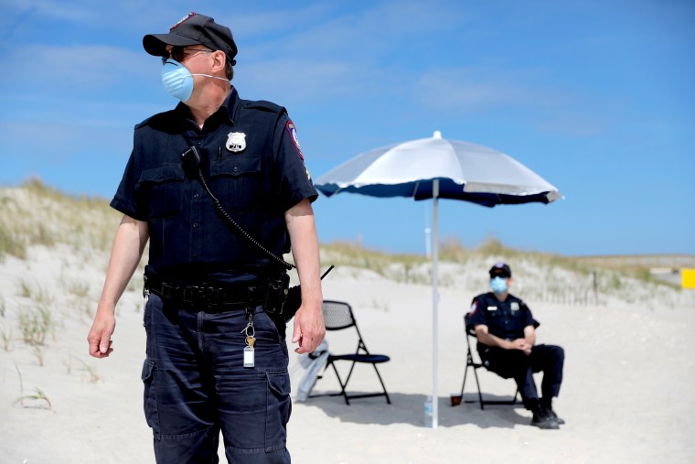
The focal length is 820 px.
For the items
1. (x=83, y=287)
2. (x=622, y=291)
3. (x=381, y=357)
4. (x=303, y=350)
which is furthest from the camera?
(x=622, y=291)

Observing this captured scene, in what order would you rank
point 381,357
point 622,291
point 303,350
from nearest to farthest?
point 303,350 < point 381,357 < point 622,291

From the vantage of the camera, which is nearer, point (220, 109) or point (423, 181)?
point (220, 109)

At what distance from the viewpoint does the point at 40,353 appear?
8.04 m

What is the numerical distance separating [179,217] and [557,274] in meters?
22.8

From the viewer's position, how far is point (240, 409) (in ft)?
9.78

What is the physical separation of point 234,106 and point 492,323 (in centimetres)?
524

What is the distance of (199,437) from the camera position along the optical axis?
3080mm

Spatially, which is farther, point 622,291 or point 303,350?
point 622,291

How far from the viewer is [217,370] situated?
299cm

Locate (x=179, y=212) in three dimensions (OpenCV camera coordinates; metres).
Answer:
(-0.63, -0.07, 3.08)

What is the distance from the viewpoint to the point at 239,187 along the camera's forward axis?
304 centimetres

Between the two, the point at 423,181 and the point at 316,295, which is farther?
the point at 423,181

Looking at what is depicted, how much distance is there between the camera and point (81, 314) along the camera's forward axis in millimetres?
10516

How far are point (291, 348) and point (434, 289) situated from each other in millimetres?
4681

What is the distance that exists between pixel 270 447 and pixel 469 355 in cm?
548

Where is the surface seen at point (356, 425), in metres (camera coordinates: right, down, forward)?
(0.08, 1.73, 7.38)

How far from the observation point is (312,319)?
2.92 meters

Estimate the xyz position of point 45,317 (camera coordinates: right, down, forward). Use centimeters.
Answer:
(-319, 90, 867)

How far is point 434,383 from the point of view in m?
7.41

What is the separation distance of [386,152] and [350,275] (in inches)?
462

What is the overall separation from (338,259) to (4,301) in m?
12.3

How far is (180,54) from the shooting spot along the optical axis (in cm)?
317
